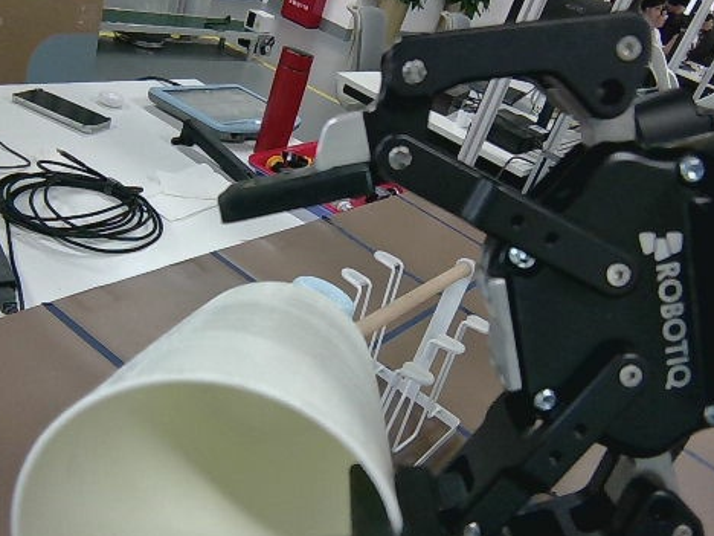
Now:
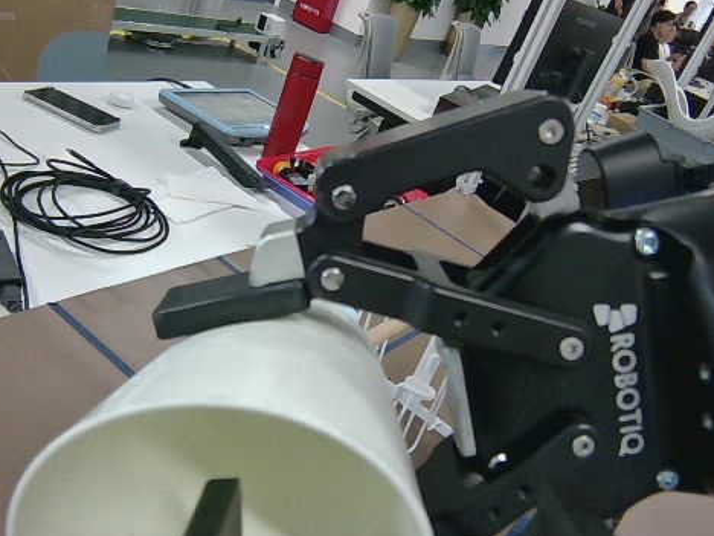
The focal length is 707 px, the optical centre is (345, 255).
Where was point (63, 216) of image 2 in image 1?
[55, 216]
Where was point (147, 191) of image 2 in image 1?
[139, 189]
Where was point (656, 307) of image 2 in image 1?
moved
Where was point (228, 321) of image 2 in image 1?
moved
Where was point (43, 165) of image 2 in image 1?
[34, 167]
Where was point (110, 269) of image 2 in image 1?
[105, 268]
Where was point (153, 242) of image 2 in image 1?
[147, 240]
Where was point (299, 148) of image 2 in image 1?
[291, 143]
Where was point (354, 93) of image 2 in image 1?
[345, 87]
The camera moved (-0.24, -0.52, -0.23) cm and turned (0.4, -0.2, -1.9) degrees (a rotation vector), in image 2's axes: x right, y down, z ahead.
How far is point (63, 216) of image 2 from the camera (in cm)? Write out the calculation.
Same point in image 1: (55, 216)
Lens distortion: small
Without the rotation = (55, 216) rotated by (-0.4, 0.2, 1.9) degrees = (59, 211)
Disparity in y = 211 - 216 = -5 px, too small to triangulate
Depth by eye: about 99.4 cm
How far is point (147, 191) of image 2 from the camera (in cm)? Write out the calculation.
Same point in image 1: (139, 189)
Lens distortion: small
Without the rotation = (139, 189) rotated by (-0.4, 0.2, 1.9) degrees = (144, 187)
Disparity in y = 187 - 191 = -4 px, too small to triangulate
Depth by eye: about 110.3 cm
